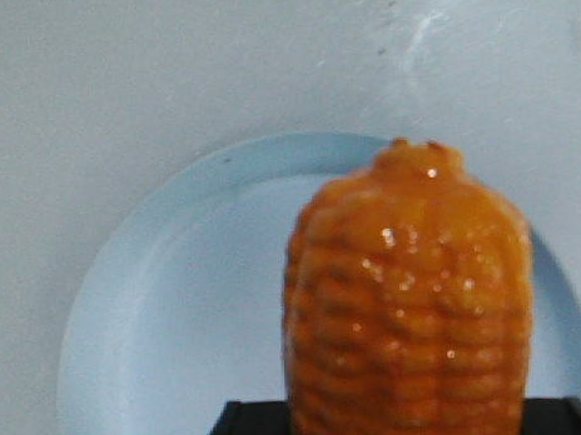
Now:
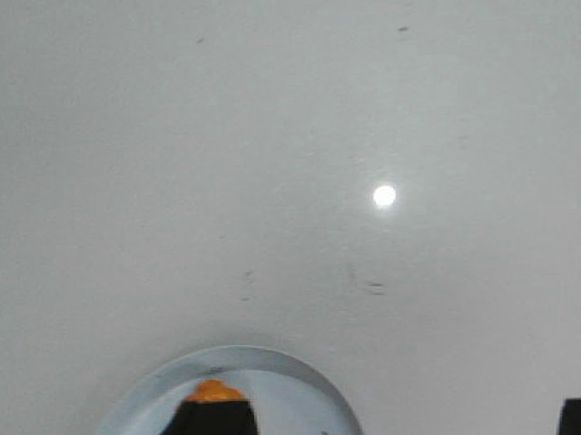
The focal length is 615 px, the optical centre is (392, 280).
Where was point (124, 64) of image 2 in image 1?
out of view
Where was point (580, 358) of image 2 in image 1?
out of view
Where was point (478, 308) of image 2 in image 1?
out of view
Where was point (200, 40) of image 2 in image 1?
out of view
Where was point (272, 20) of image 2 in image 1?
out of view
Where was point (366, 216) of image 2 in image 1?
out of view
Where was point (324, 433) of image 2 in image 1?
hidden
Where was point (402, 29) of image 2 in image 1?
out of view
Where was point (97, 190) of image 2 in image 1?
out of view
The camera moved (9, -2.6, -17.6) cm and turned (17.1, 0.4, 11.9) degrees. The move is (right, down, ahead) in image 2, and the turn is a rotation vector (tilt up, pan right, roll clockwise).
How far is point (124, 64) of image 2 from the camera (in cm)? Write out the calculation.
Same point in image 1: out of view, so can't triangulate
Depth by eye ≈ 48.9 cm
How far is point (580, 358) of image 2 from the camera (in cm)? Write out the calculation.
Same point in image 1: out of view, so can't triangulate
Depth by eye ≈ 40.9 cm
